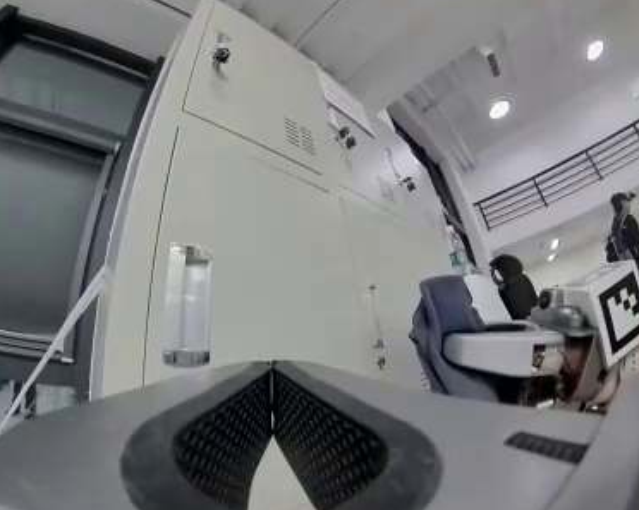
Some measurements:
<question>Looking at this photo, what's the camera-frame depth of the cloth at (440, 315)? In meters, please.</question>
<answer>0.223</answer>
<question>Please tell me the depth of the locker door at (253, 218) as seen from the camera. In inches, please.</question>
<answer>11.7</answer>
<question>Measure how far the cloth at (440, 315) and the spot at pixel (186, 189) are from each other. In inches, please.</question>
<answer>10.7</answer>
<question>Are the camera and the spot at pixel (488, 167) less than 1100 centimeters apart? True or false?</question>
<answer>true</answer>
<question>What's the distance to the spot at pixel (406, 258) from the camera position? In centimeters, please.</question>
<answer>59.0</answer>
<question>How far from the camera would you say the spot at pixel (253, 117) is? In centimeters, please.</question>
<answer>35.8</answer>
